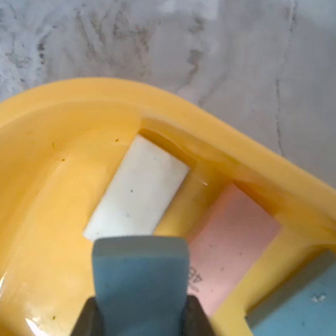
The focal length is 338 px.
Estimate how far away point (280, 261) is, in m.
0.14
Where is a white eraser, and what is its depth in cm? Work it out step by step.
Position in the image: (136, 195)
Edges: (109, 184), (163, 216)
Apparent span = √((163 − 109)² + (216 − 184)²) = 63 px
True span ≈ 2.4 cm
Distance from the camera = focal length × true span / apparent span = 338 × 2.4 / 63 = 12.9 cm
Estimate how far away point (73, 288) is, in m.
0.14
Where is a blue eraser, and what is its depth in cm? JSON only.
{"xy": [139, 271], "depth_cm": 8.2}
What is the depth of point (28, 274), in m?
0.14
